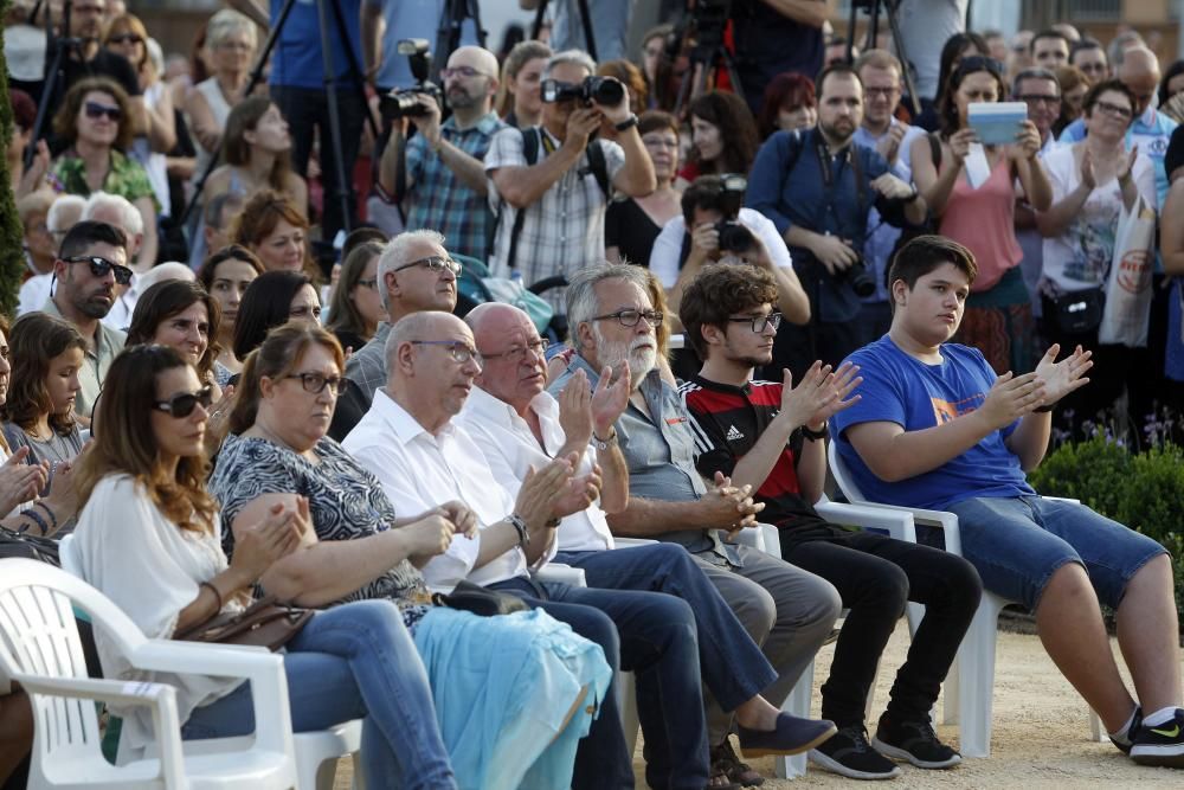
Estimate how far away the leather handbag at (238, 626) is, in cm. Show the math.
Edges: (175, 637), (313, 611)
True size ≈ 32.5 cm
Size in the image = √((313 - 175)² + (637 - 611)²) = 140 px
Focal length ≈ 3900 px
Depth = focal length · true size / size in the image = 3900 · 32.5 / 140 = 905.4 cm
